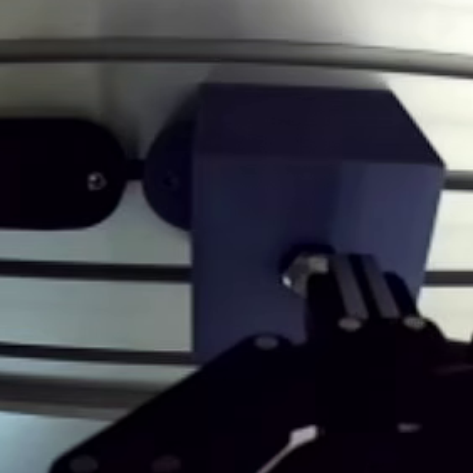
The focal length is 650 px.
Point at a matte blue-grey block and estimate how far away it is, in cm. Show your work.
Pixel: (317, 170)
Edge pixels: (192, 222), (433, 222)
Size in the image = 433 - 192 = 241 px
Real size: about 7.3 cm
Depth = focal length * real size / size in the image = 650 * 7.3 / 241 = 19.7 cm
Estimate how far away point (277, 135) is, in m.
0.198
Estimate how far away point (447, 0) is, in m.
0.226
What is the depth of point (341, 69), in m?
0.240
